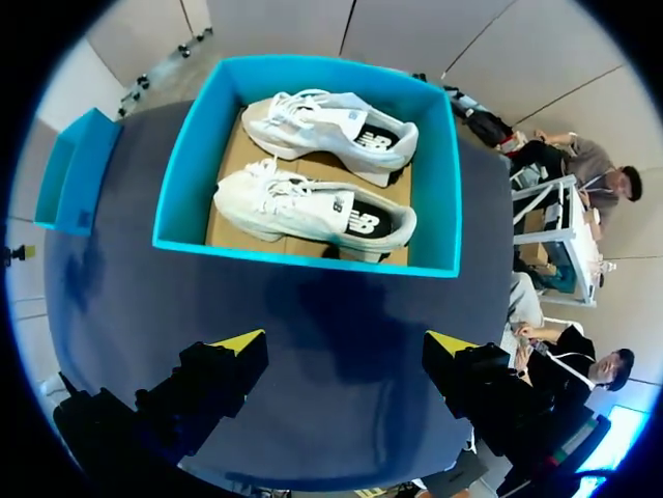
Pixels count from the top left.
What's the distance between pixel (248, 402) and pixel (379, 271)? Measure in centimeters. 36.1 centimeters
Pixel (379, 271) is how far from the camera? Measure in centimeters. 22.6 centimeters
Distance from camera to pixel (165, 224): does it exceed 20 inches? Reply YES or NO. NO
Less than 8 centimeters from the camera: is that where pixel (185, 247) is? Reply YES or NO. NO
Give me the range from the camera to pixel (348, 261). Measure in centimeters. 22.0 centimeters
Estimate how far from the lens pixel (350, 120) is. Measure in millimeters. 260 millimeters
